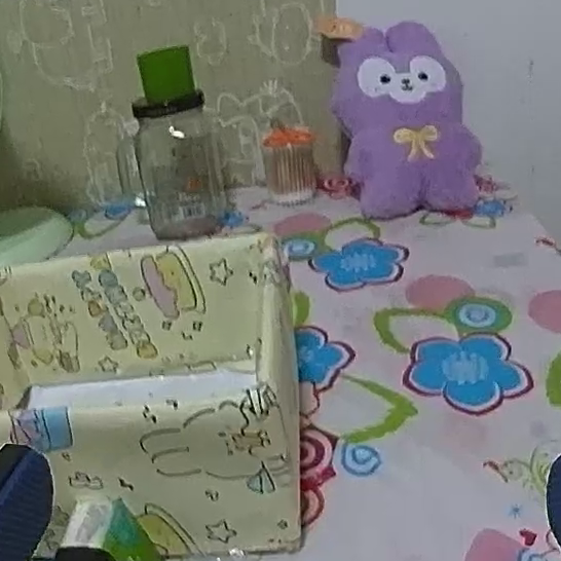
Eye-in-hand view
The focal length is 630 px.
Which way, closer to the camera or farther from it, must the pale yellow cartoon-print fabric box at (119,383) be carried to arrive at the purple plush rabbit?
Farther
Given a 7.1cm finger opening, is the purple plush rabbit narrow enough? Answer yes or no.
No
The purple plush rabbit won't move. To reach it, does the pale yellow cartoon-print fabric box at (119,383) go up or down in the image?
Up
The pale yellow cartoon-print fabric box at (119,383) is the target. Which way does the purple plush rabbit have to move in the image to reach it, right or left?
Left
